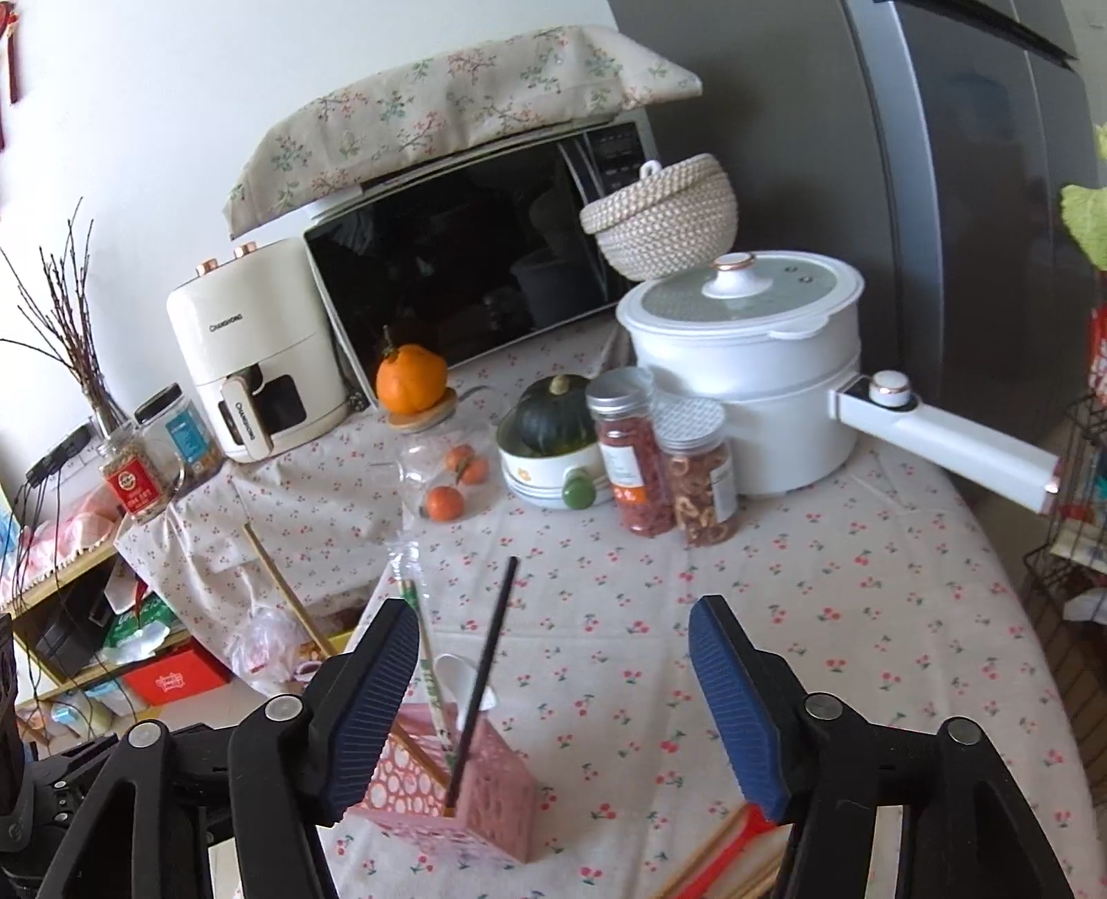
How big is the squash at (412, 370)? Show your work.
True size ≈ 7.5 cm
Endpoints: (404, 414), (418, 346)
Size in pixels = √((418 − 404)² + (414 − 346)²) = 69 px
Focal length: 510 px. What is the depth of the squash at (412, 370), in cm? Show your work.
Depth = focal length × true size / size in pixels = 510 × 7.5 / 69 = 55.4 cm
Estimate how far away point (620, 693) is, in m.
0.34
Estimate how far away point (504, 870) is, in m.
0.25
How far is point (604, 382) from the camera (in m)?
0.43
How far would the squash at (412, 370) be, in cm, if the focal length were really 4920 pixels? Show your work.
Depth = focal length × true size / size in pixels = 4920 × 7.5 / 69 = 534.8 cm
